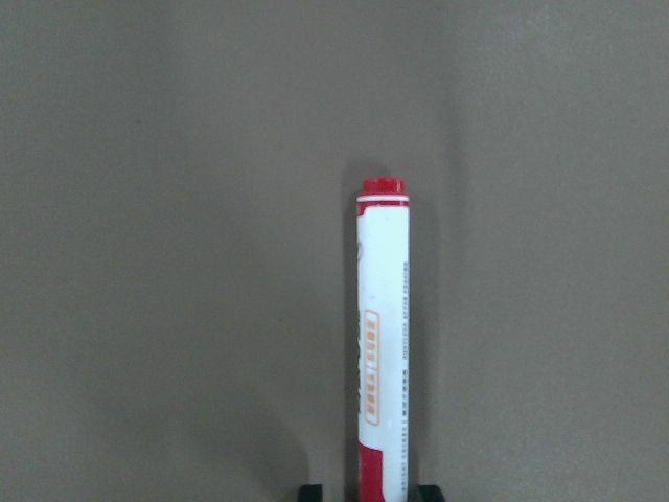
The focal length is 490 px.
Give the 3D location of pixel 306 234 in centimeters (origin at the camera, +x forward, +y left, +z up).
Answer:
(15.3, 0.9, 0.6)

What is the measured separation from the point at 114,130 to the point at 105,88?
0.013 meters

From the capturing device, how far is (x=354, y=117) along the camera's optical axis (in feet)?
0.502

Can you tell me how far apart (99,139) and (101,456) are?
10.0 cm

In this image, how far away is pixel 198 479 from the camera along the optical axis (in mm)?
153

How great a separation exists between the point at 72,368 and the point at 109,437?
0.081ft

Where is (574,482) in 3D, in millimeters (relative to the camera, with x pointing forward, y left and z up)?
(153, -76, -73)

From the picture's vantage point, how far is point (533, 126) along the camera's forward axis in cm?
15.3

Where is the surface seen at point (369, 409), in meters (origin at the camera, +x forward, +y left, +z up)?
(0.142, -0.010, -0.046)

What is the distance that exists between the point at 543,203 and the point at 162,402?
0.136m

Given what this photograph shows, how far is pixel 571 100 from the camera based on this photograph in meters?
0.153

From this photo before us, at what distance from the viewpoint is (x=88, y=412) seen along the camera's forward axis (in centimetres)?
15.3

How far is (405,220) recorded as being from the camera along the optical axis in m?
0.142

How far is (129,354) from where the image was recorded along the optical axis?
0.502ft

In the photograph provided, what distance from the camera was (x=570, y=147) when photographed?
0.153 meters

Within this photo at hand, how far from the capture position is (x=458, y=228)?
0.153m

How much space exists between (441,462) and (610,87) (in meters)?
0.130

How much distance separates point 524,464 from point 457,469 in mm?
21
